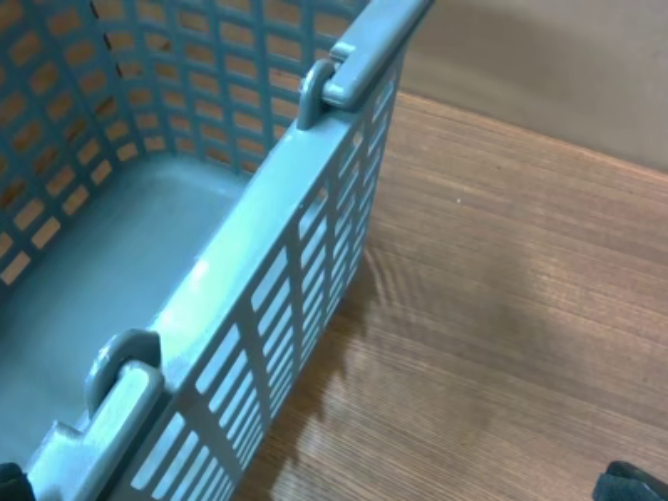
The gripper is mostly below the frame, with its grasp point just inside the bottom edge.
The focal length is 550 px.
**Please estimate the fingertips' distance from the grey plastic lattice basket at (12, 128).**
37.5 cm

